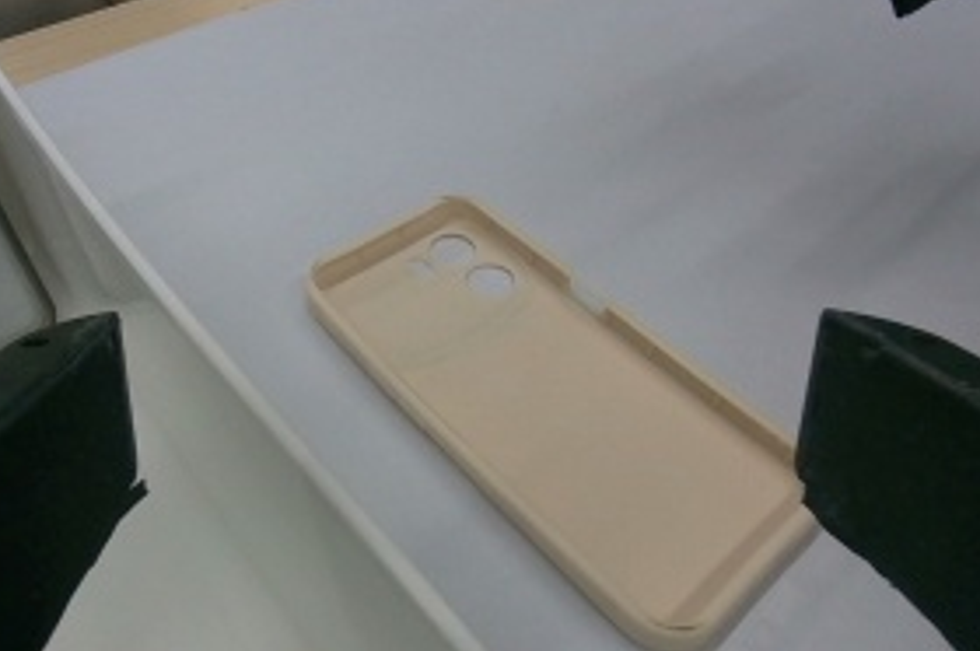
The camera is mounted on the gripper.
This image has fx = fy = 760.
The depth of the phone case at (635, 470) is 23 cm.
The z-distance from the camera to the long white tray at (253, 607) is 20 cm.
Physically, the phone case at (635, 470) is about 17 cm in length.
